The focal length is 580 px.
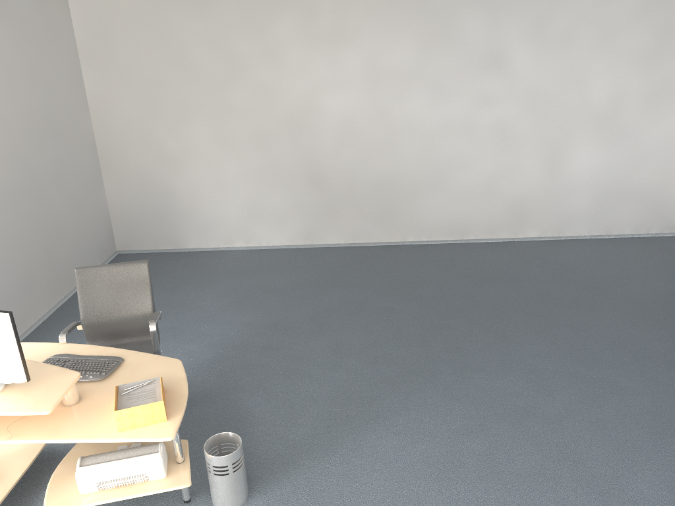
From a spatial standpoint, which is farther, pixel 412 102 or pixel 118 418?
pixel 412 102

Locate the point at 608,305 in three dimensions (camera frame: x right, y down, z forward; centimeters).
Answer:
(248, 48, 534)

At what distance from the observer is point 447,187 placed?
6.89m

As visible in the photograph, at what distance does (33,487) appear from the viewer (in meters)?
3.49

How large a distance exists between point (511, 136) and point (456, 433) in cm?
400

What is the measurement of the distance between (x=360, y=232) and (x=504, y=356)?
9.60 feet

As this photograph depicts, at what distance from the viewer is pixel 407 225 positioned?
23.2 feet

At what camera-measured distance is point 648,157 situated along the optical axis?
666 centimetres

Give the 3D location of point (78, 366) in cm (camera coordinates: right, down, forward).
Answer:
(-147, 64, 330)

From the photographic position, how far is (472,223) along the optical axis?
7034 millimetres

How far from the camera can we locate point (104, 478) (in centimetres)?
299

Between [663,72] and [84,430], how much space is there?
258 inches

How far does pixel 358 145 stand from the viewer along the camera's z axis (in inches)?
266

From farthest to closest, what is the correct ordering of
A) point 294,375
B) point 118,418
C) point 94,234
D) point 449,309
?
point 94,234 > point 449,309 > point 294,375 > point 118,418

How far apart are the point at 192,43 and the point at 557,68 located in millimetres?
4011

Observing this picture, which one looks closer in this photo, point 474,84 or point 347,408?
point 347,408

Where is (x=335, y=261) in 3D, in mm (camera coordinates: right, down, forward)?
(-19, 95, 6722)

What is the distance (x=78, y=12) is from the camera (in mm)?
6377

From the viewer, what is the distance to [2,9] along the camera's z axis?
5190mm

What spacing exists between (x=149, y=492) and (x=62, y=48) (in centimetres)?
504

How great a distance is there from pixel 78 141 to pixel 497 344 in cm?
491

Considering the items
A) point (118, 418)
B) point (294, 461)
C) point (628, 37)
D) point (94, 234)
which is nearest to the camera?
point (118, 418)

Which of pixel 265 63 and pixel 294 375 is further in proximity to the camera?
pixel 265 63
